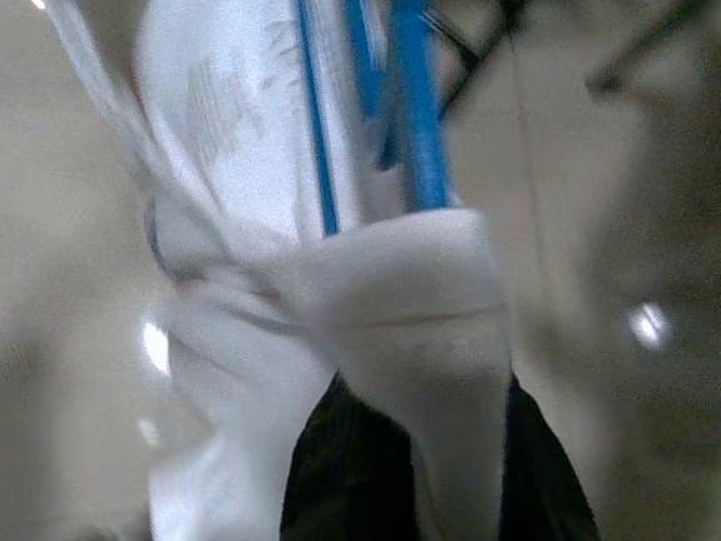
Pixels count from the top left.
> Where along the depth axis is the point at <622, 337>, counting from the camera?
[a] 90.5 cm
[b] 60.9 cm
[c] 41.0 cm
a
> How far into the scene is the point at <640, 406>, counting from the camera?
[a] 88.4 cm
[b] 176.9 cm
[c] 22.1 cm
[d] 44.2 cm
a
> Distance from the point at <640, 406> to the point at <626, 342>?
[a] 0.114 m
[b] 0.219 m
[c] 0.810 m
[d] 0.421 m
a
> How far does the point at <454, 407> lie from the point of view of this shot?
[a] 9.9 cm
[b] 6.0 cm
b
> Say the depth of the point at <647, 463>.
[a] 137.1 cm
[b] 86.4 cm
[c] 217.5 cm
b
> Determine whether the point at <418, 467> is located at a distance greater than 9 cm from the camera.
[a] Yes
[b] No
b
